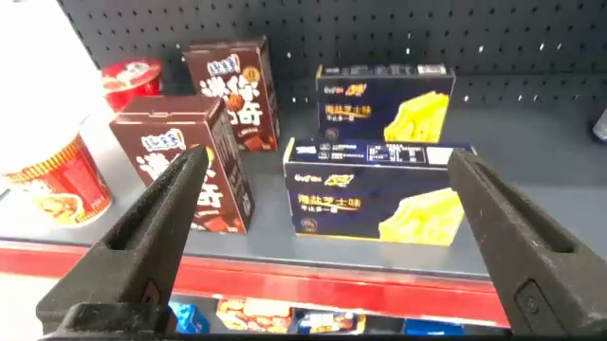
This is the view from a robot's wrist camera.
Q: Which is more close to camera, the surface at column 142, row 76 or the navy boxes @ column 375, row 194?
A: the navy boxes @ column 375, row 194
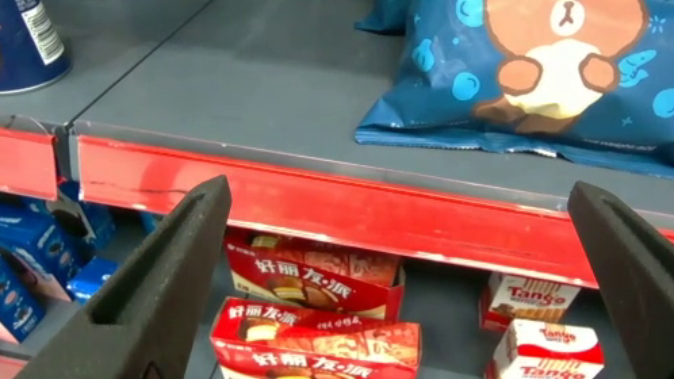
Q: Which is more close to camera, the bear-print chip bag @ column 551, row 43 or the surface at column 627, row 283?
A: the surface at column 627, row 283
